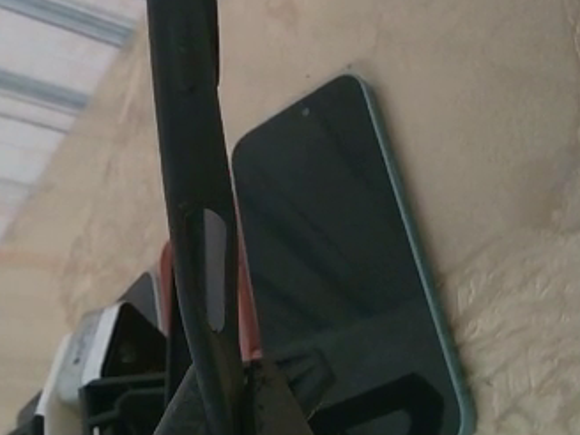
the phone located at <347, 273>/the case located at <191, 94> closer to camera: The case.
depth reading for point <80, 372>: 25.8 centimeters.
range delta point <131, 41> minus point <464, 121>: 26.4 centimeters.
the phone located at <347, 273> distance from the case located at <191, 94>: 17.3 centimeters.
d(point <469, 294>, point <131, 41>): 36.2 centimeters.
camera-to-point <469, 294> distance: 23.1 centimeters.
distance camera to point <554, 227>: 21.0 centimeters.
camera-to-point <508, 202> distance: 22.4 centimeters.
